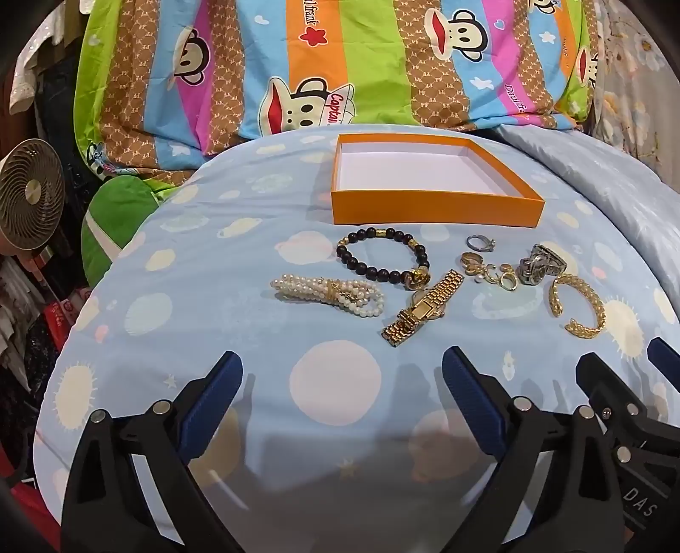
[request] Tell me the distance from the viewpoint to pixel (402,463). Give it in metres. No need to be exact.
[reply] 0.09 m.
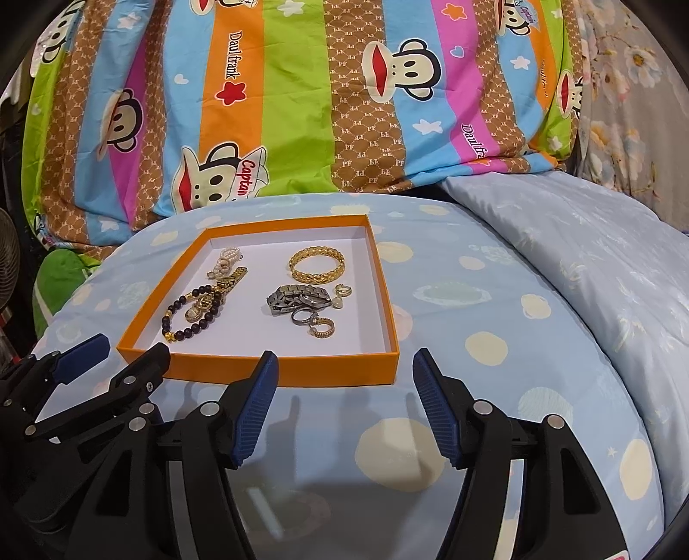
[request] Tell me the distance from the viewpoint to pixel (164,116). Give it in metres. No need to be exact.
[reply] 0.42 m.
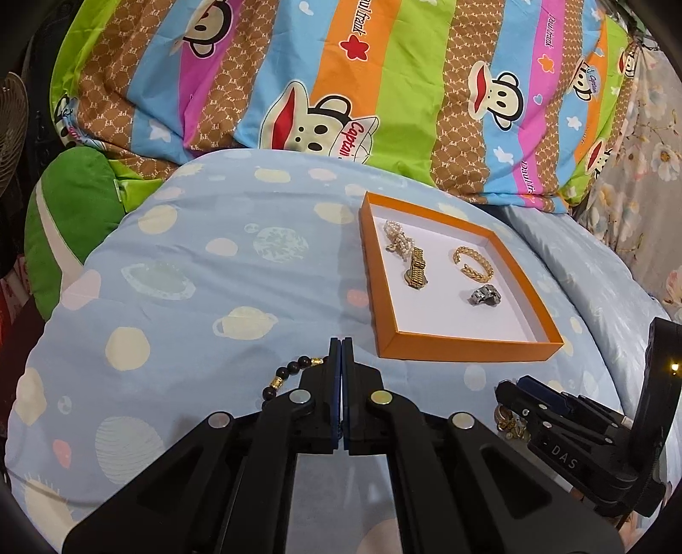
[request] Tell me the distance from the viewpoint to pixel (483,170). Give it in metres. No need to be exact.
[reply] 0.48 m.
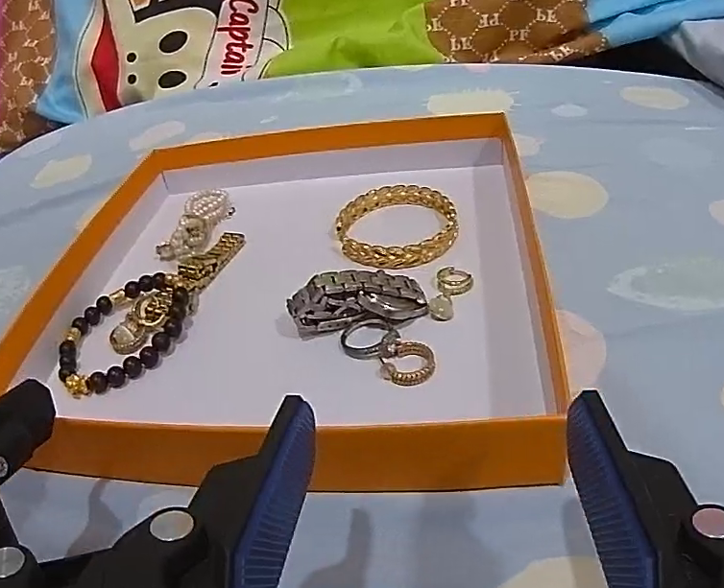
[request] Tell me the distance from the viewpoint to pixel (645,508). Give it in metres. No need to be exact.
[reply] 0.08 m.
